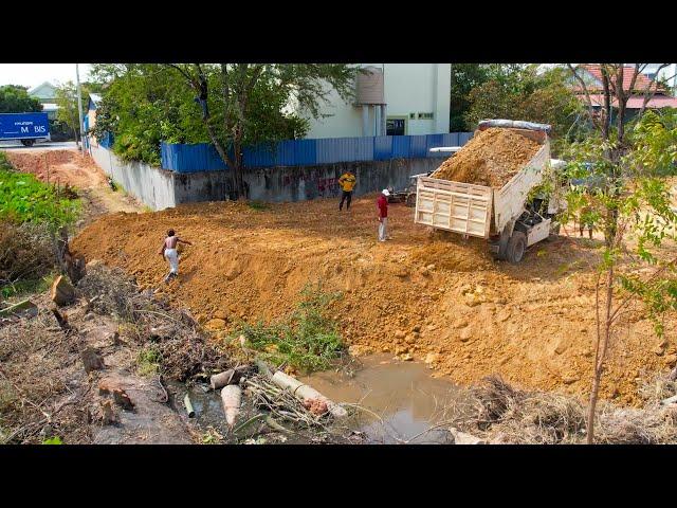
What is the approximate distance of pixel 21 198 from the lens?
13500 millimetres

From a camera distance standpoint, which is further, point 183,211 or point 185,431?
point 183,211

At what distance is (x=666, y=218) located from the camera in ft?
15.7

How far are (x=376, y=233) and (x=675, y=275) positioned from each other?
9819 mm

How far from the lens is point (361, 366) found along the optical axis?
30.8ft

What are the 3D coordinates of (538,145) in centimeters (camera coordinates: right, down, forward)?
(452, -244, 1255)

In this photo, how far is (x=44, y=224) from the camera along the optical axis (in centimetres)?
1226

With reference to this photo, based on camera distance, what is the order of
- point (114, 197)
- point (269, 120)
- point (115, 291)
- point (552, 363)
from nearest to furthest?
point (552, 363) < point (115, 291) < point (269, 120) < point (114, 197)

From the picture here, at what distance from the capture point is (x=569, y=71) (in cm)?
1462

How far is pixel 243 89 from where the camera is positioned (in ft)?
54.9

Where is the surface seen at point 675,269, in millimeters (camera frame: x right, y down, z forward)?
(3038, 138, 5023)

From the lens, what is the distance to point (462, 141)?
81.1 ft

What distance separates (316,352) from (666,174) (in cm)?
616

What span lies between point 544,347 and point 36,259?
420 inches

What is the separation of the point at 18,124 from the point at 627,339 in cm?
4144

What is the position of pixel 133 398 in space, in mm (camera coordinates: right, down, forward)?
(-2752, 1942, 7492)

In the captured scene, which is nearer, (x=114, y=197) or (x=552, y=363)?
(x=552, y=363)

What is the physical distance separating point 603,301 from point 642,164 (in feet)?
17.2

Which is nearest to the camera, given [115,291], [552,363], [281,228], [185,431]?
[185,431]

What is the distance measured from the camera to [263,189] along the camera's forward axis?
63.3ft

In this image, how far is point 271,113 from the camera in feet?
60.8

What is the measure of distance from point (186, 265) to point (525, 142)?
7.99 metres

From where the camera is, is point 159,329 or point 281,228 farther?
point 281,228
